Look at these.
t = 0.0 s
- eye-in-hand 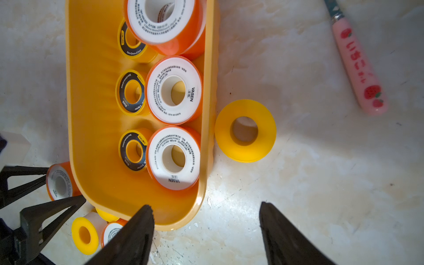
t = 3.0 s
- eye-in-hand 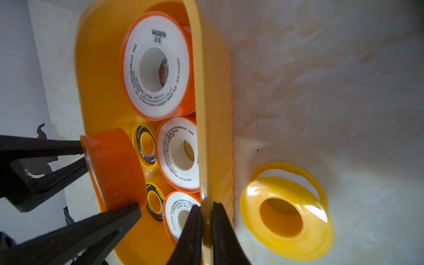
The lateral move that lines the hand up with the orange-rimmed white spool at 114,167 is 6.6 cm left.
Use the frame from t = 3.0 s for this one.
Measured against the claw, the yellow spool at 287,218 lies right.
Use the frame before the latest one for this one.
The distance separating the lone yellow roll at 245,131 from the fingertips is 9.7 cm.
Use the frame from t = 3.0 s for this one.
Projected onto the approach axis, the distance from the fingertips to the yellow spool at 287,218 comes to 1.5 cm.
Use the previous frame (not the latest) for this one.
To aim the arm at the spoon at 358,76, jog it 12.8 cm right and 6.9 cm up.
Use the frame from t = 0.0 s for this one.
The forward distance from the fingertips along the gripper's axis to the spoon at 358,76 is 7.1 cm.
